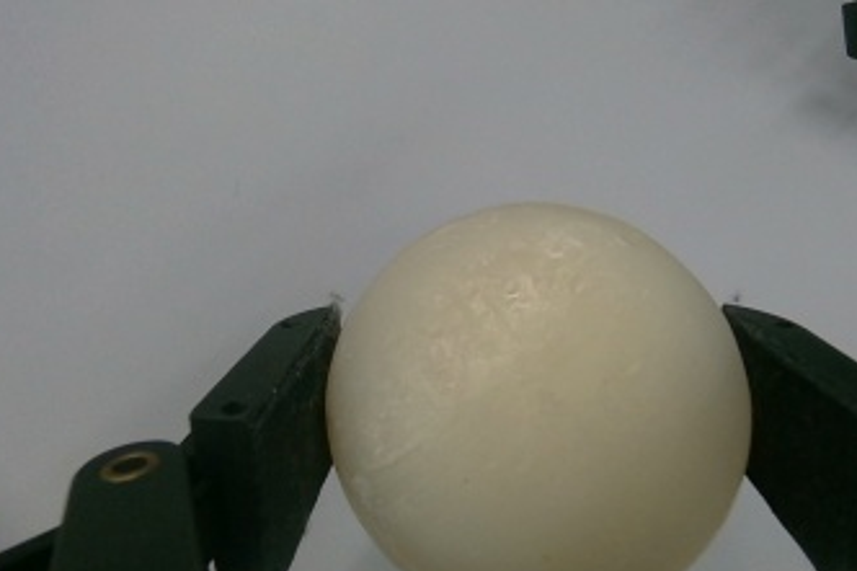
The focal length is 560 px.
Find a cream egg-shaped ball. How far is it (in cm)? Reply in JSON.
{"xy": [540, 401], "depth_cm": 7.3}
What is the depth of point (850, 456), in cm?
6.9
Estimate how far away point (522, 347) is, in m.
0.07
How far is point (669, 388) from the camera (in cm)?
7.5
